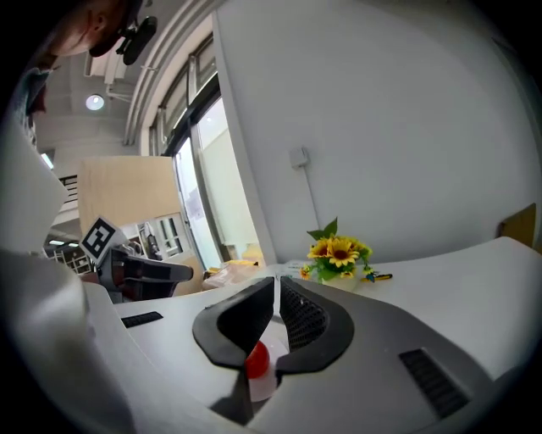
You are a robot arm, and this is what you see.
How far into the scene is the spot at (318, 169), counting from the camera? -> 54.3 centimetres.
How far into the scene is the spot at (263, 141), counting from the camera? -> 63.9 centimetres.
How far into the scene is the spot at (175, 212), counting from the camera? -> 119.7 centimetres.
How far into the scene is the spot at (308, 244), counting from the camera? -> 63.8 centimetres.
